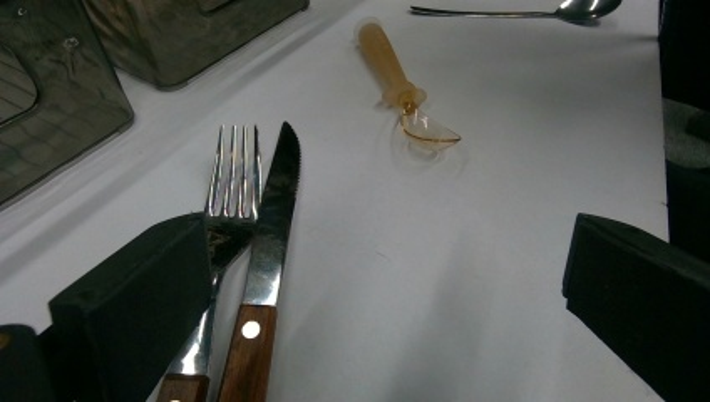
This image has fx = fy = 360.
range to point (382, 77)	228 millimeters.
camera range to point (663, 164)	206 millimeters.
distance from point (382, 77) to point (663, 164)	170 millimeters.
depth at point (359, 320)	135 millimeters.
